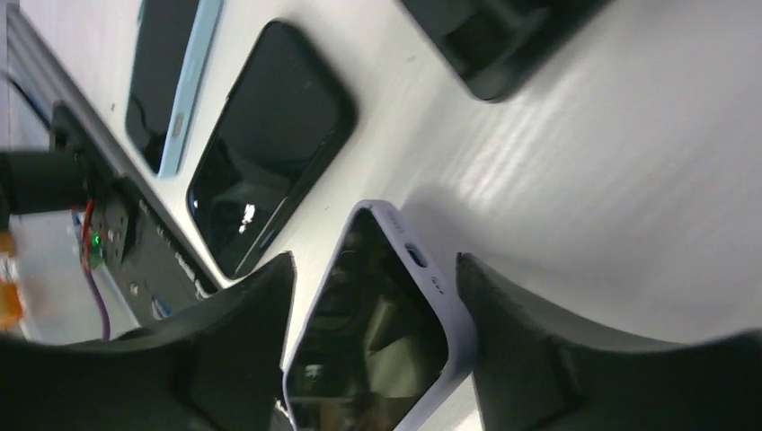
Hey, could you tell me where the black phone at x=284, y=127 sits relative to the gripper camera? Give me x, y, z in metres, with the axes defined as x right, y down, z forward.
Answer:
(-0.048, -0.045, 0.198)
